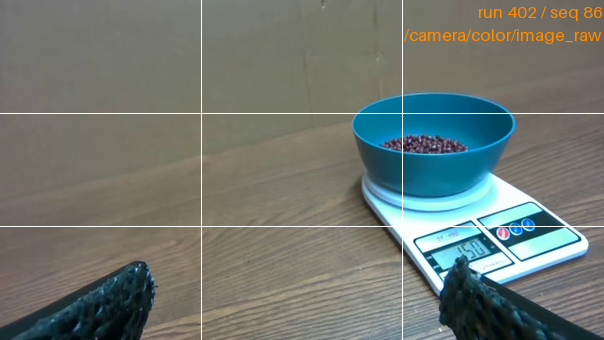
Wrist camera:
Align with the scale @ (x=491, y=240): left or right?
Right
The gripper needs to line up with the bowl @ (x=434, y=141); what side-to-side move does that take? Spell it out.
Right sixteen centimetres
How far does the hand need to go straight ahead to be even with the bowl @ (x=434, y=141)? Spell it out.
Twenty-eight centimetres
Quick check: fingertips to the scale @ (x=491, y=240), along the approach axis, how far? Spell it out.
Sixteen centimetres
